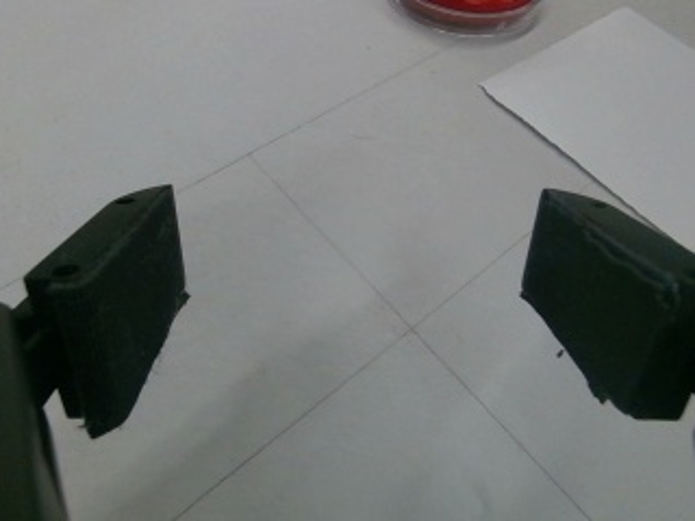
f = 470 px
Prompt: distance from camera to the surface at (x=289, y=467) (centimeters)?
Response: 12.7

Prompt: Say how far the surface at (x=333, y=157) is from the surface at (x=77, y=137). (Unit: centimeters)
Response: 10.2

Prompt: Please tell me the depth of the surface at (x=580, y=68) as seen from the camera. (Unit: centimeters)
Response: 22.2

